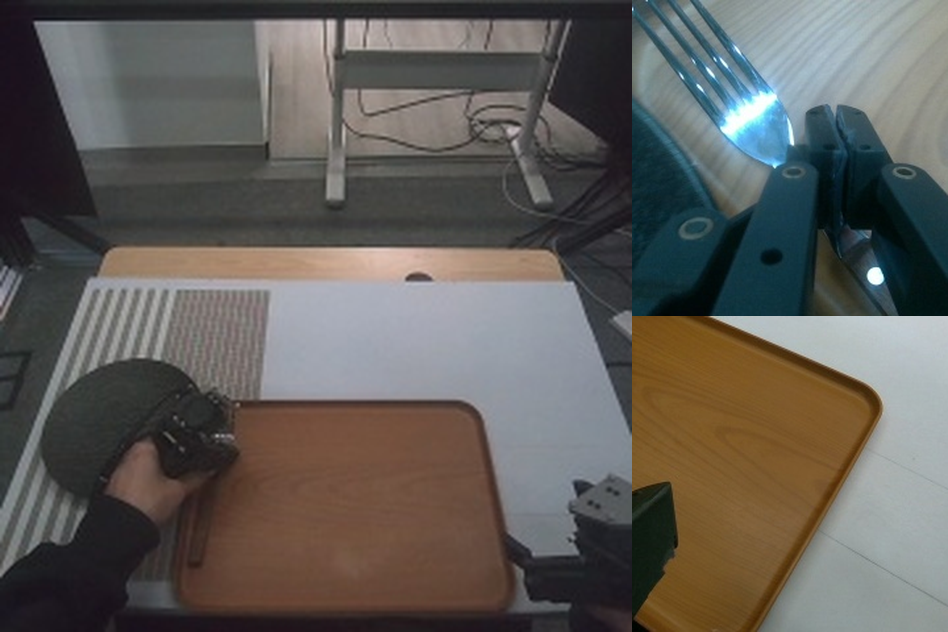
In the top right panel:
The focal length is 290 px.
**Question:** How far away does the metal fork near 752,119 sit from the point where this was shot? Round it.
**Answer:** approx. 11 centimeters

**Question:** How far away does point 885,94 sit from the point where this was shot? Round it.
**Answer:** approx. 11 centimeters

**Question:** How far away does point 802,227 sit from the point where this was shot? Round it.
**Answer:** approx. 6 centimeters

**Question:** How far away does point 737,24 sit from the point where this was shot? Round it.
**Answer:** approx. 11 centimeters

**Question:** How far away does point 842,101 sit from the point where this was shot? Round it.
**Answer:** approx. 11 centimeters

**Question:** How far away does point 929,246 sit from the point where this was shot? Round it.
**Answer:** approx. 5 centimeters

